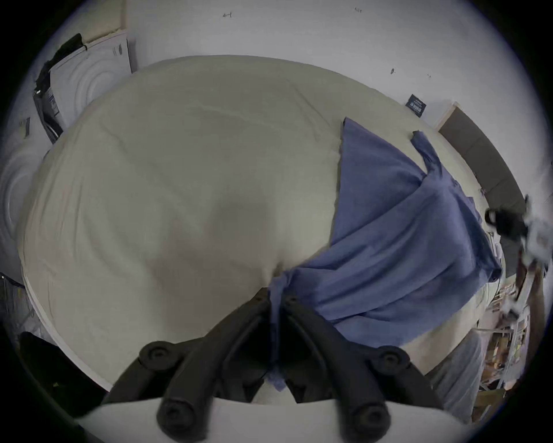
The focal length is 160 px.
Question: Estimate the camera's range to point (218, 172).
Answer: 14.2 cm.

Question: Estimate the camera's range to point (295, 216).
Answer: 13.9 cm.

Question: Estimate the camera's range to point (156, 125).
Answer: 16.3 cm.

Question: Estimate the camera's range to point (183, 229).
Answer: 12.0 cm.

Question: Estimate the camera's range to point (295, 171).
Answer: 15.7 cm.

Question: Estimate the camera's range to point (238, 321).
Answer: 6.8 cm.

